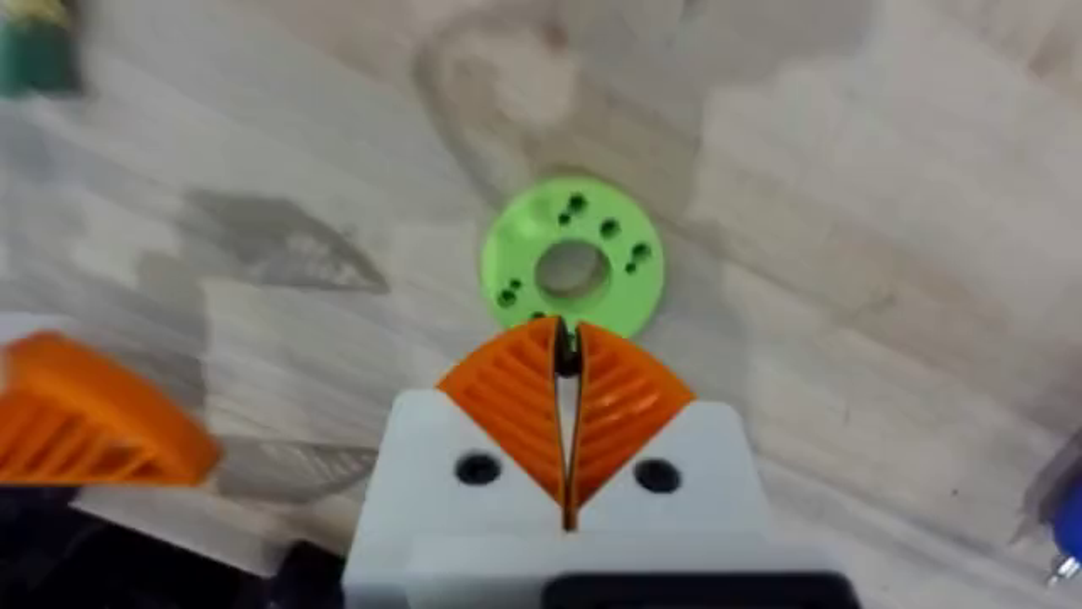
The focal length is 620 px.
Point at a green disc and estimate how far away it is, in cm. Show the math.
Pixel: (572, 210)
Edges: (484, 246), (663, 261)
Span in the image = sqrt((663 - 484)^2 + (261 - 246)^2) = 180 px
True span: about 8.6 cm
Distance from the camera = focal length * true span / span in the image = 620 * 8.6 / 180 = 29.6 cm
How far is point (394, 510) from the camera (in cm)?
12.6
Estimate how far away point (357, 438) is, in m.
0.360
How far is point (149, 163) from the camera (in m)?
0.300
